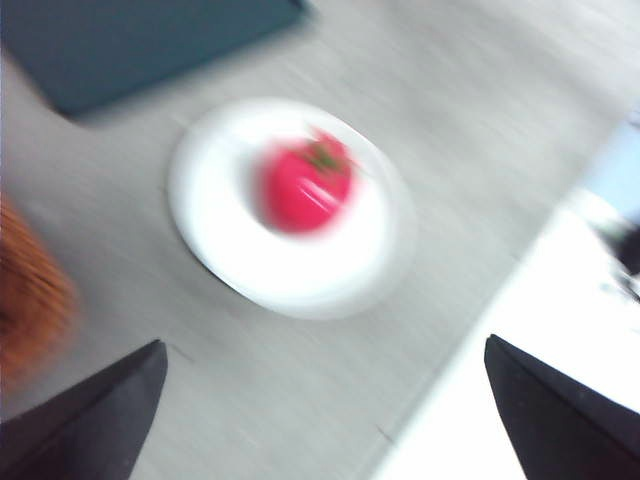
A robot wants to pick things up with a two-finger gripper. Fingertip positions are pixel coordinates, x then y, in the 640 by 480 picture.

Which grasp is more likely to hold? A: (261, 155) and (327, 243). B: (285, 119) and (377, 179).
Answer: A

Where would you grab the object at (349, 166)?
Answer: [[256, 157], [354, 221]]

